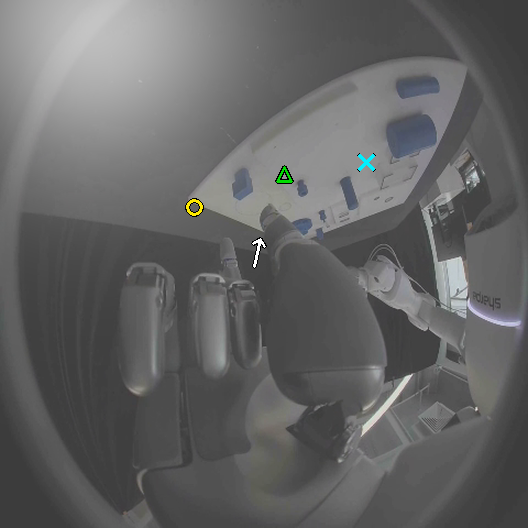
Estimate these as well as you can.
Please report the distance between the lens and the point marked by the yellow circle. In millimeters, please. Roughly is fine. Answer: The depth is 215 mm.
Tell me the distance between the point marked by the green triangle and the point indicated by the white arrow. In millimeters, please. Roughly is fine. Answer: Just about 247 mm.
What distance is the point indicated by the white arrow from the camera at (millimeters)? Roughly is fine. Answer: Maybe 404 mm.
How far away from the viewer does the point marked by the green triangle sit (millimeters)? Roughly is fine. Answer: Close to 161 mm.
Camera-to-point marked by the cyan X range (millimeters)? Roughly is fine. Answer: It's roughly 167 mm from the lens.
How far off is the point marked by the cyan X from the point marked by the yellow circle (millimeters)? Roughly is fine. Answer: Straight line: 273 mm.
